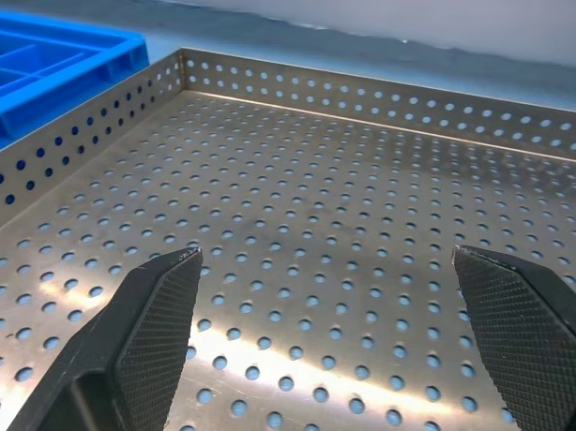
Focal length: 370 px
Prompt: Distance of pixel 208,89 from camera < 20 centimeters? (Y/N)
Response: N

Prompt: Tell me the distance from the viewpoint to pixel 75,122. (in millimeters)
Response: 266 millimeters

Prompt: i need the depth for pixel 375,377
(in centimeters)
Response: 17.3 centimeters

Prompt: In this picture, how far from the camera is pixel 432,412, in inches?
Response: 6.4 inches

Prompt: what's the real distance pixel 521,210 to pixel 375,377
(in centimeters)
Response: 18.5 centimeters

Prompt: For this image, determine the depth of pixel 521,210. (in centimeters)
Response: 27.4 centimeters

